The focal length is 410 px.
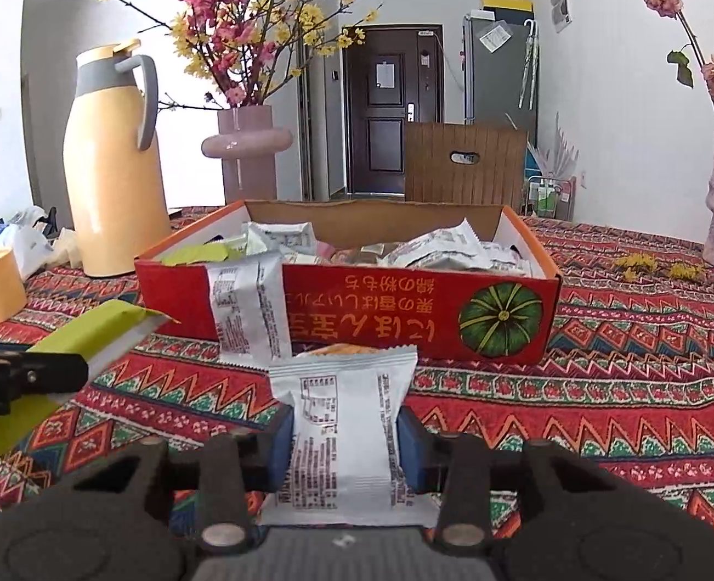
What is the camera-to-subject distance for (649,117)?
99.3cm

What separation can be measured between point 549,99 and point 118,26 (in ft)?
11.378

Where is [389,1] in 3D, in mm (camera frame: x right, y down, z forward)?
(390, -3284, 3767)

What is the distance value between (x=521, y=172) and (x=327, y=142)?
3.050 m

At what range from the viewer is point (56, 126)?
9.658 ft

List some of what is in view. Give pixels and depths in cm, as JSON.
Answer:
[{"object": "table", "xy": [646, 395], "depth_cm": 23.1}, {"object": "red cardboard box", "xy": [400, 307], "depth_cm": 27.2}, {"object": "silver snack packet", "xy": [345, 417], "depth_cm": 13.5}]

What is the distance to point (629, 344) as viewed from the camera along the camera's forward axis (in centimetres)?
29.7

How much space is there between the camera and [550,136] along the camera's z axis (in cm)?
234.6

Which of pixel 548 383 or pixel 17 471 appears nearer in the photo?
pixel 17 471

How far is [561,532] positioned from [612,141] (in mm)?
1750

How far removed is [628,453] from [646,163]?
1.300 m

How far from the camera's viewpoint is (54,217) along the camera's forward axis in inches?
78.04

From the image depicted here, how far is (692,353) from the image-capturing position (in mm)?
268

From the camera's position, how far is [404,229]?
0.475 m

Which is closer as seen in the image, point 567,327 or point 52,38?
point 567,327

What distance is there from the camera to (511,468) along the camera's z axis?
0.085 metres

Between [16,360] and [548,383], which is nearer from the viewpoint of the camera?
[16,360]

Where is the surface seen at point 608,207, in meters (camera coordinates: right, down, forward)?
(1.019, -0.352, 1.403)
